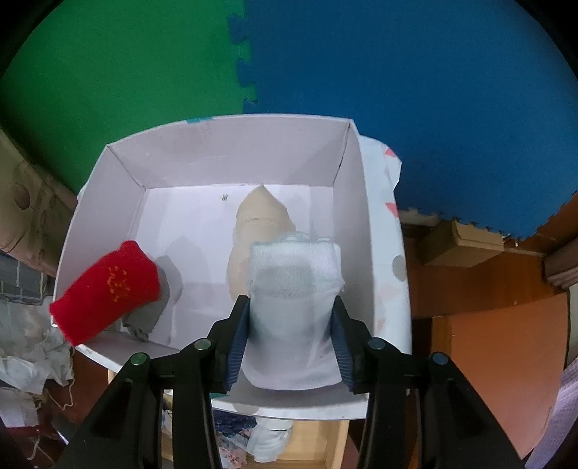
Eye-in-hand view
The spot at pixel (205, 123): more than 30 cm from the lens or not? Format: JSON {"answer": false}
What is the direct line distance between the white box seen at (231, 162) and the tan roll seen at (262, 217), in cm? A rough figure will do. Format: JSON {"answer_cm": 11}
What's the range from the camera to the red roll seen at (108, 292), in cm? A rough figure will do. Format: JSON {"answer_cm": 14}
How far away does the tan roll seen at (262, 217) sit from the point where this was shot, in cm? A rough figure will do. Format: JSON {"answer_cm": 20}
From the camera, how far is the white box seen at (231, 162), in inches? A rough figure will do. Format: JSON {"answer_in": 10}
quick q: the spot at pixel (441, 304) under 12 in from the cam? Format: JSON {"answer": false}
